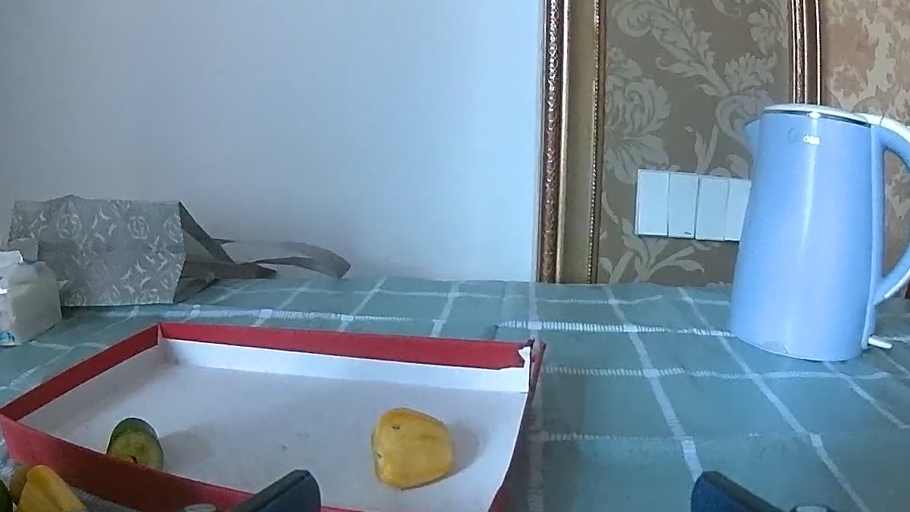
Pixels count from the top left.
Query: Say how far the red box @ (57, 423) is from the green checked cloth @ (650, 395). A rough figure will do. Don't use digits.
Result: forty-two centimetres
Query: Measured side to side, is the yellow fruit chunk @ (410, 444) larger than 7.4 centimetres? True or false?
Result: false
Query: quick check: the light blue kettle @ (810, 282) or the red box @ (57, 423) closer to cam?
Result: the red box
